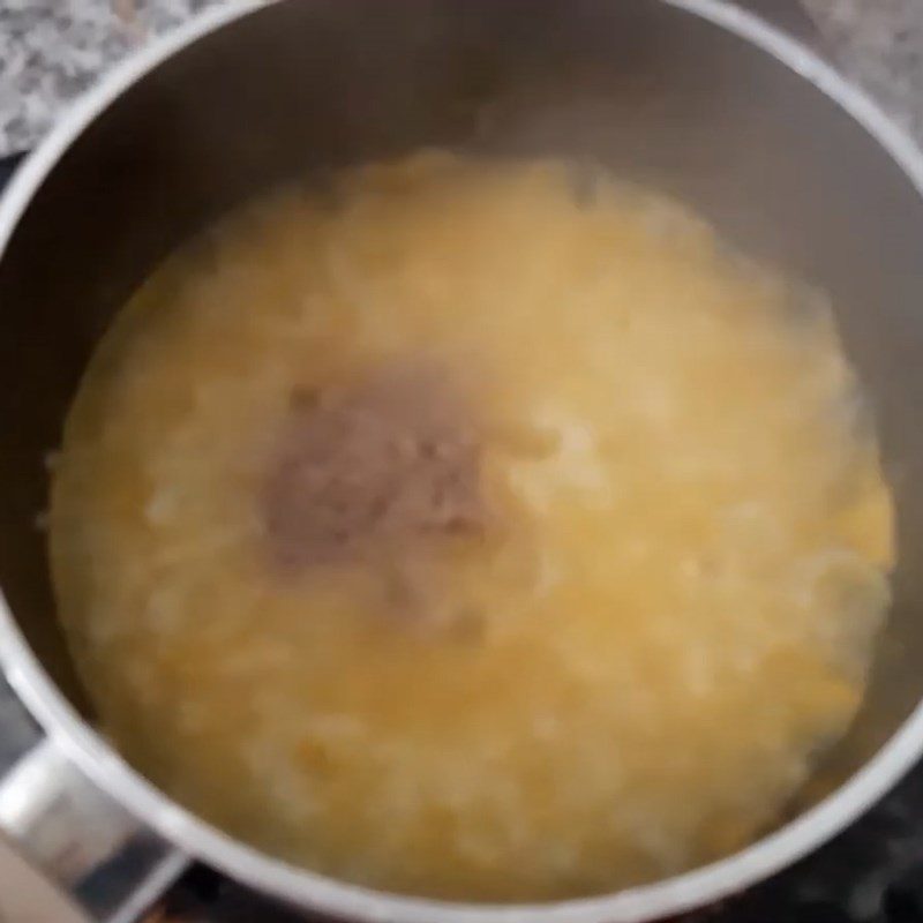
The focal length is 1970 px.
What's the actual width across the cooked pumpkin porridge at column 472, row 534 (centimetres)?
16.5 cm

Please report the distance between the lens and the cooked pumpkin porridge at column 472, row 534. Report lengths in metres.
0.390 m

